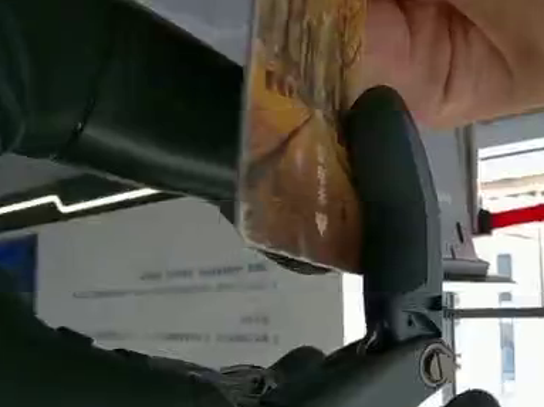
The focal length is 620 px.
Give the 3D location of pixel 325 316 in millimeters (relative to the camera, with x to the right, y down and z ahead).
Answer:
(282, 590, 3166)

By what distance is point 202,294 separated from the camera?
376.4cm

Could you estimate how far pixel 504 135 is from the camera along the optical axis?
3500mm

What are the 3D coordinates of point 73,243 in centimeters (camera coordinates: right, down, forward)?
(-137.1, 29.4, 466.7)

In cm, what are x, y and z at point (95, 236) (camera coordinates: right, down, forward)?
(-118.1, 23.6, 452.3)

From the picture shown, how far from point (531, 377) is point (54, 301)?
131.88 inches

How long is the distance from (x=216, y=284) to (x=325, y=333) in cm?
83.3

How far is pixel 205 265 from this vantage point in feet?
12.453

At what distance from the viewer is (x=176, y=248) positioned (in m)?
3.979

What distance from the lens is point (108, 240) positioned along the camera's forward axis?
174.21 inches

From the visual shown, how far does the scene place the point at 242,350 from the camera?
11.443 feet

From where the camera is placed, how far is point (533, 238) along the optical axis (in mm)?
3579

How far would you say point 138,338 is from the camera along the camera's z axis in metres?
4.060

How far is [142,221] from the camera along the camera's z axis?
4.231 metres
